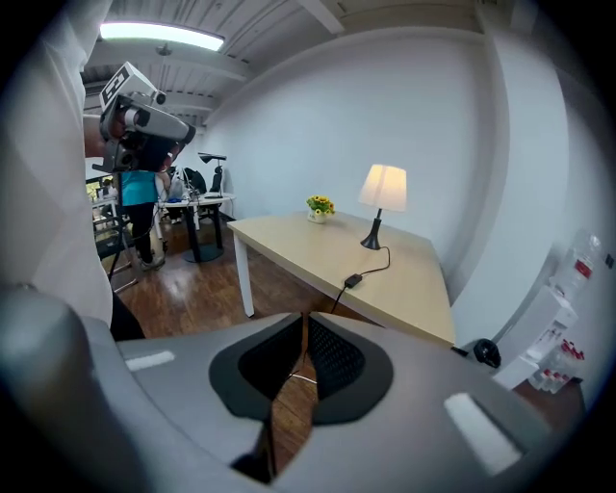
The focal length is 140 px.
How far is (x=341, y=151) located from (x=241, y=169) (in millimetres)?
1959

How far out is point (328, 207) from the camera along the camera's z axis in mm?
821

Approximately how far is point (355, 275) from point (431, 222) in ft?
3.05

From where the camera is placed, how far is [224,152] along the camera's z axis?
2.62m

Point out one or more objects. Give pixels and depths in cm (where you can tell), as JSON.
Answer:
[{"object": "lamp", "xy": [383, 188], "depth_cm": 46.2}, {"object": "person", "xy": [141, 198]}]

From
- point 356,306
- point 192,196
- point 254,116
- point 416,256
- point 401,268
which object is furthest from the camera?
point 254,116

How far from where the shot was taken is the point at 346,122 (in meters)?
1.03

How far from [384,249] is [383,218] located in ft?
1.94

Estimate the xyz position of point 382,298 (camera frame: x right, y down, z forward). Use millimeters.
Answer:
(189, 140, 326)

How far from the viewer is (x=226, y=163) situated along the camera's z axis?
264.6 cm

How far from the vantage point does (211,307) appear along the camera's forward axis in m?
0.98

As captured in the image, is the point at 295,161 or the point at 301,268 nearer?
the point at 301,268

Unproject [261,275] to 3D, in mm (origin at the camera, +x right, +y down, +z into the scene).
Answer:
(-484, 344, 1464)

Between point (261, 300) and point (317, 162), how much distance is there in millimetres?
1410

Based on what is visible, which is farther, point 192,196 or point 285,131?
point 285,131

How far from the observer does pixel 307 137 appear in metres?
1.33

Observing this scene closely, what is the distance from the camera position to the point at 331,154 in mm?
1224

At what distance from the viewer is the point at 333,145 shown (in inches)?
46.53
